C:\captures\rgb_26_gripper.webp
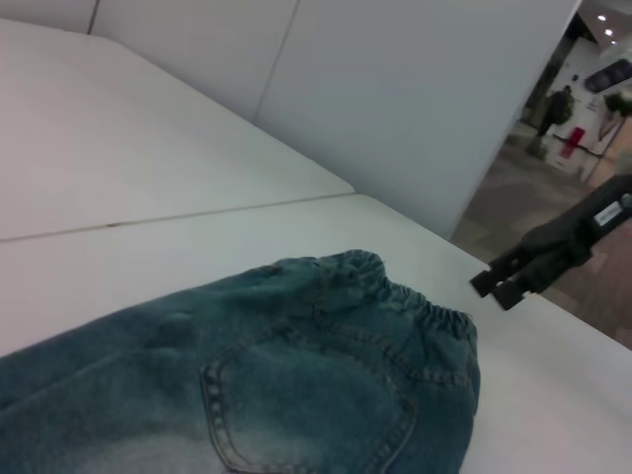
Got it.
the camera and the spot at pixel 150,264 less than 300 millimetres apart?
No
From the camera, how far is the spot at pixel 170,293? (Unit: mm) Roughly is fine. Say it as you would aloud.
Four hundred twenty-one millimetres
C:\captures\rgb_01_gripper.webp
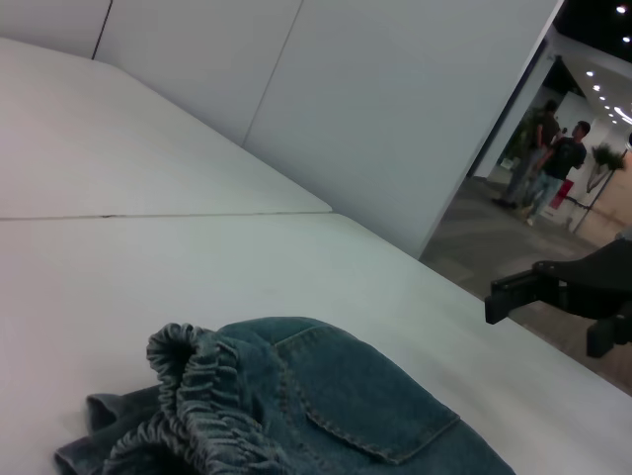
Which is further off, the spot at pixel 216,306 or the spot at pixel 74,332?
The spot at pixel 216,306
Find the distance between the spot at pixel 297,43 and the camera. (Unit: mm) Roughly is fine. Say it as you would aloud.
One thousand thirty-six millimetres
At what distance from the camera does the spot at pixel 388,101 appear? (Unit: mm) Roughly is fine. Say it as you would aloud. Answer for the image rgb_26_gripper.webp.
Nine hundred six millimetres
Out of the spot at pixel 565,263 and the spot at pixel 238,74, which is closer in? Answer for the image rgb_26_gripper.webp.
The spot at pixel 565,263
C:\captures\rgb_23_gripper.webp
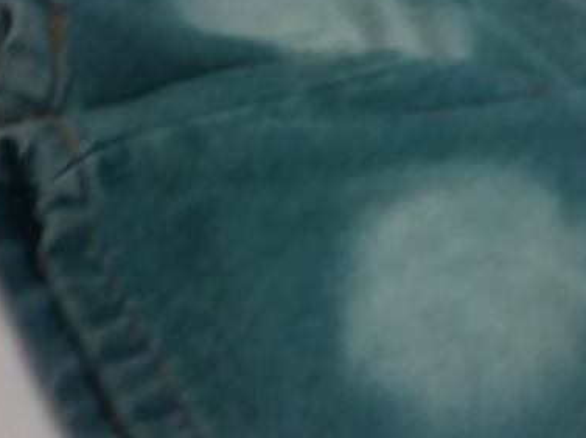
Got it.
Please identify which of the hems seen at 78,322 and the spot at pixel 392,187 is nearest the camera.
The hems seen at 78,322
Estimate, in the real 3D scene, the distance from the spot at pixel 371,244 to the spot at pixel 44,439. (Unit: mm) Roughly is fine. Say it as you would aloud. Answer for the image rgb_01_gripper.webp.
Six hundred twenty-eight millimetres
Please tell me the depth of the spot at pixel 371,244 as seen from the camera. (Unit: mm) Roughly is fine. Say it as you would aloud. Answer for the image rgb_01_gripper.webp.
Eight hundred eighty millimetres
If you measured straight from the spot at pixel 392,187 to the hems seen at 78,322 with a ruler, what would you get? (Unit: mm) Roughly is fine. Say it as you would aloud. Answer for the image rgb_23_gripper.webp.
One hundred thirty-four millimetres
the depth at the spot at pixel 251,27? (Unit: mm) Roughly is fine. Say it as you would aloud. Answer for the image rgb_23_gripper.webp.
Three hundred fifty-five millimetres
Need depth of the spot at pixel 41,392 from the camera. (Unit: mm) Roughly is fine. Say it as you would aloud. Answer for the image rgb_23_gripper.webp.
Two hundred twenty-nine millimetres
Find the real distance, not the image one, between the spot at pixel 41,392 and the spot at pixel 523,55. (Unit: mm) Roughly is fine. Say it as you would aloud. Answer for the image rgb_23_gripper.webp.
Three hundred twenty-five millimetres
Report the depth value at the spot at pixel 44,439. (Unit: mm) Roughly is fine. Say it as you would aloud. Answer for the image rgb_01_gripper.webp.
Three hundred millimetres
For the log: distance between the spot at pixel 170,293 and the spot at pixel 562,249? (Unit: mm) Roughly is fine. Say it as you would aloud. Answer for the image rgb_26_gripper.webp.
Three hundred sixty-five millimetres
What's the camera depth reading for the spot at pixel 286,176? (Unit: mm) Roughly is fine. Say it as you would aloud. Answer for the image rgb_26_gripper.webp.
Eight hundred eleven millimetres
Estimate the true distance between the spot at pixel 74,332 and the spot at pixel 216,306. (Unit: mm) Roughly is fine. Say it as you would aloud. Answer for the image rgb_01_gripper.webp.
One hundred thirty-five millimetres
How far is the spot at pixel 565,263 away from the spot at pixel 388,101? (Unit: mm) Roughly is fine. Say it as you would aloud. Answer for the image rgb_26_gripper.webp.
Four hundred twenty-eight millimetres
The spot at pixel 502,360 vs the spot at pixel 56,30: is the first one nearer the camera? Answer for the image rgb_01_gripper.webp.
Yes
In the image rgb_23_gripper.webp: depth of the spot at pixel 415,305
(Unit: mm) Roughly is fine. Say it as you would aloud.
Three hundred twenty-one millimetres
